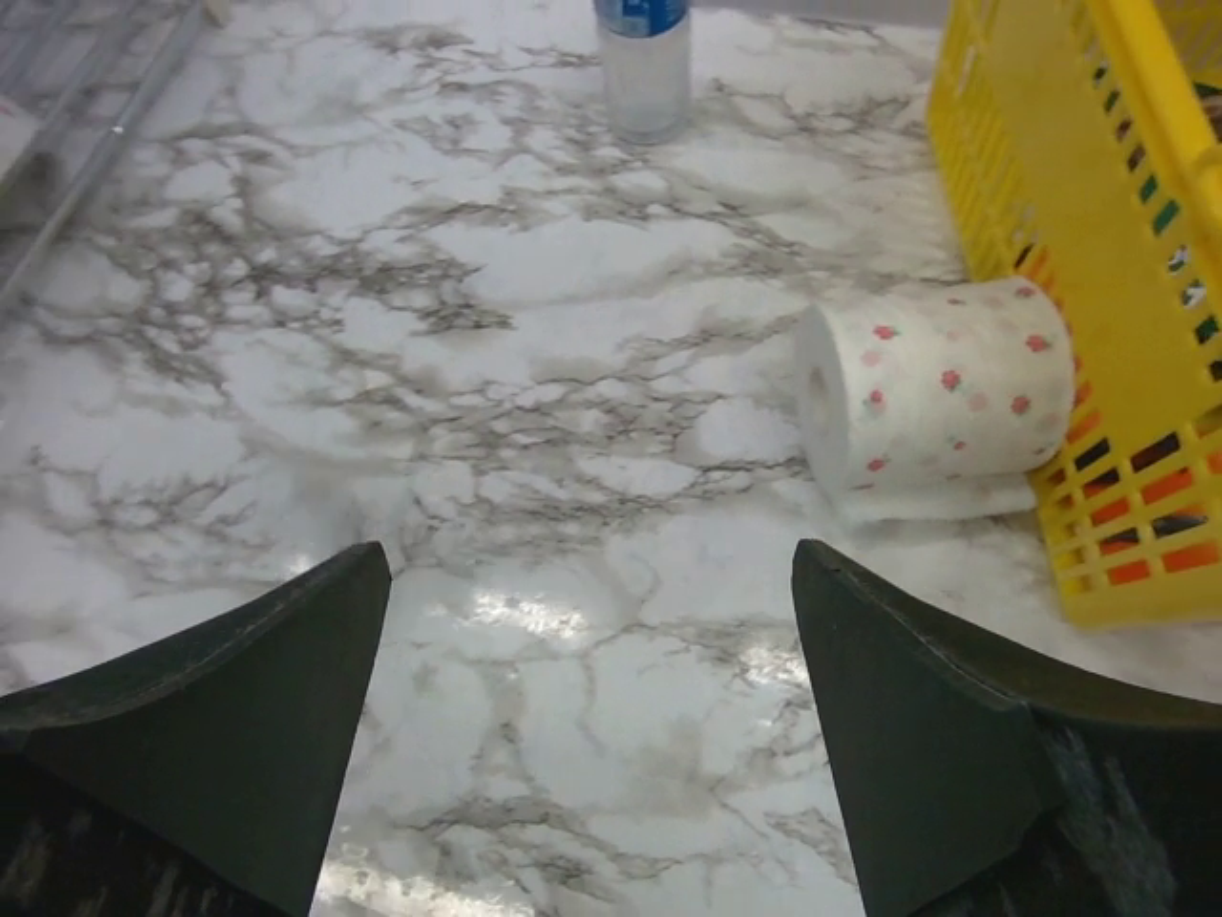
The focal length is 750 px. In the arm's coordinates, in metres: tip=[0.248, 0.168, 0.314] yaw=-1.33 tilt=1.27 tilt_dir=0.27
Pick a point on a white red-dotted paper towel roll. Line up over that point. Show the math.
White red-dotted paper towel roll: pixel (936, 396)
Going straight down, the gripper lands at: (649, 703)
Offset right in the picture ≈ 0.150 m
Offset up in the picture ≈ 0.134 m
Picture right, in the arm's axes = (cos(yaw), sin(yaw)) = (cos(-1.33), sin(-1.33)) = (0.238, -0.971)
Picture up, in the arm's axes = (-sin(yaw), cos(yaw)) = (0.971, 0.238)
Move = offset right × picture right + offset up × picture up = 0.150 × (0.238, -0.971) + 0.134 × (0.971, 0.238) = (0.166, -0.114) m
Target = tip + move = (0.248, 0.168) + (0.166, -0.114) = (0.414, 0.054) m
Length of the move = √(0.166² + (-0.114)²) = 0.201 m
Lined up to begin with (within 0.02 m)? 0.201 ≥ 0.02, so no
